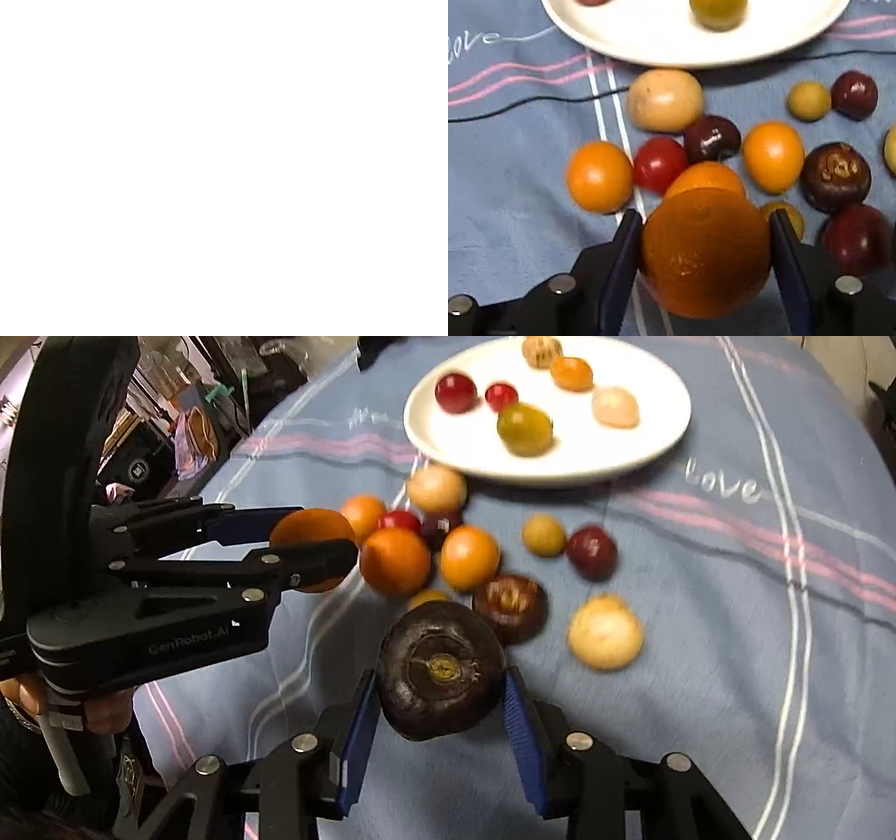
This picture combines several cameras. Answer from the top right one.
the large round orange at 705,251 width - 1.6 inches
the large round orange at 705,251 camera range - 3.9 inches
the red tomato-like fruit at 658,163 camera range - 7.2 inches
